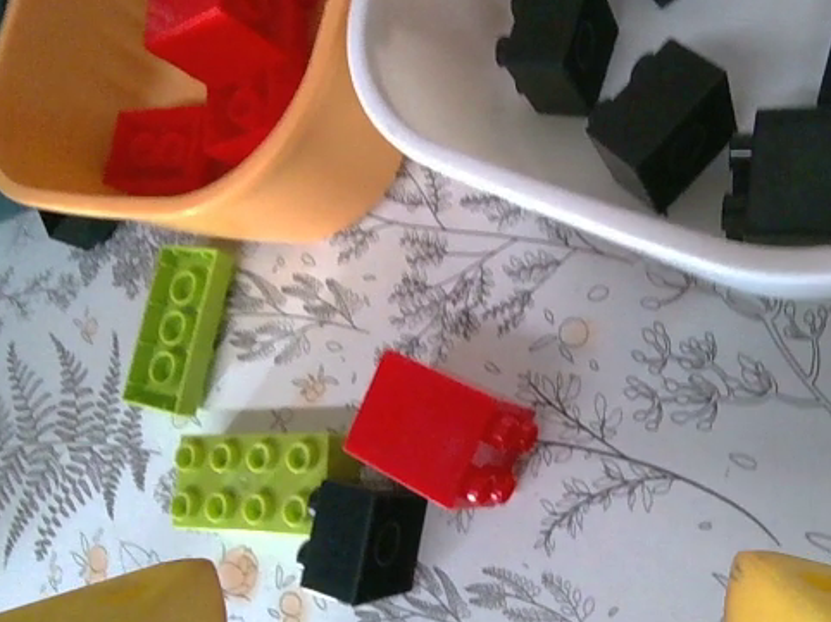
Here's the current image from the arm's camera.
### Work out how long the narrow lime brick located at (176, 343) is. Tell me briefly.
Around 6.5 cm long.

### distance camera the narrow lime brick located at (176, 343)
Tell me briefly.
The depth is 25.5 cm.

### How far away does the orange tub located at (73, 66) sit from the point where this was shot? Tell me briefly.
Estimated at 26.8 cm.

